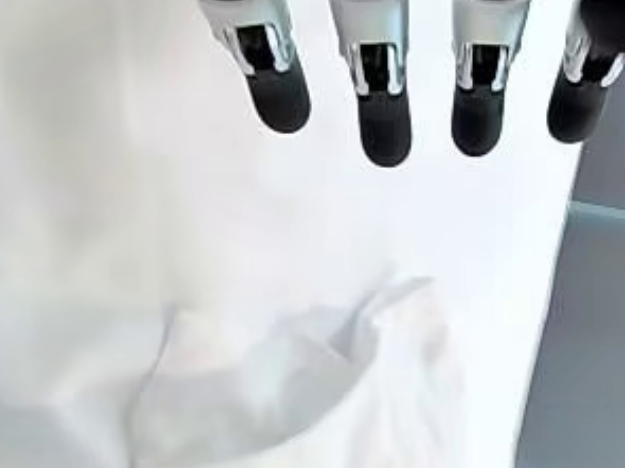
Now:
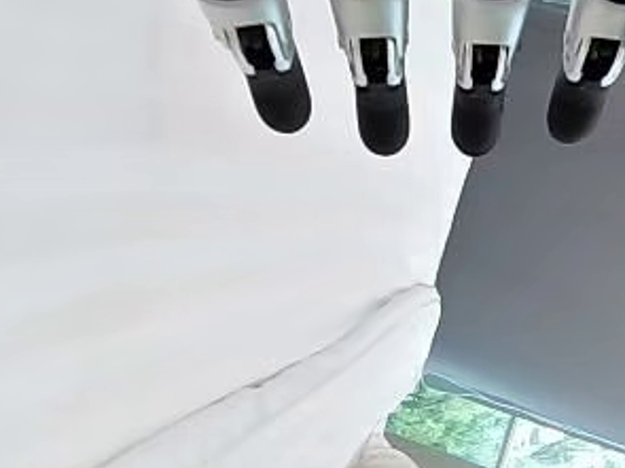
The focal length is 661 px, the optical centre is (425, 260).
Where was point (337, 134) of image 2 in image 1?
[514, 342]
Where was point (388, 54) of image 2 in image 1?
on the gripper
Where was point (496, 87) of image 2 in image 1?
on the gripper
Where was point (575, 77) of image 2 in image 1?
on the gripper
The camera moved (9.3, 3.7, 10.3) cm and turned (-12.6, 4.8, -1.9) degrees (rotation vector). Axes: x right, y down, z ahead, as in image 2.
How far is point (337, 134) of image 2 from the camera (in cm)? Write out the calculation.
Same point in image 1: (514, 342)
Lens distortion: small
With the camera's turn undone = (514, 342) rotated by (12.6, -4.8, 1.9) degrees = (457, 198)
Shift in x = 457 - 337 = 120 px
Pixels from centre = 457 - 425 = 32 px
Depth = (focal length * move right - pixels from centre * move ahead) / shift = (661 * 9.3 - 32 * 10.3) / 120 = (6147.3 - 329.6) / 120 = 5817.7 / 120 = 48.5 cm
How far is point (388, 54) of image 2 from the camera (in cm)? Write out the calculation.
Same point in image 1: it moves with the camera, so can't triangulate
Estimated depth: about 15.2 cm
